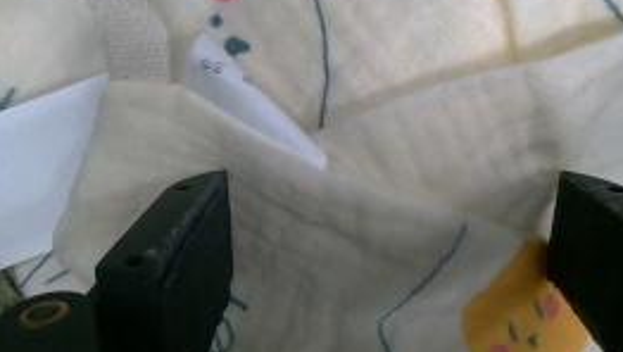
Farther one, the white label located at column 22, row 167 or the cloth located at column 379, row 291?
The white label
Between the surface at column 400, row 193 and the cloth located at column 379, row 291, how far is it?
1.9 cm
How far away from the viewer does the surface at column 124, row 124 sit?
10.2 cm
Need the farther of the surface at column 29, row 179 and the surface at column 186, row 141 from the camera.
The surface at column 29, row 179
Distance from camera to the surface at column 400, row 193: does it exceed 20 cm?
No
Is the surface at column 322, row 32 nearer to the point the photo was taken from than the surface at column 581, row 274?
No
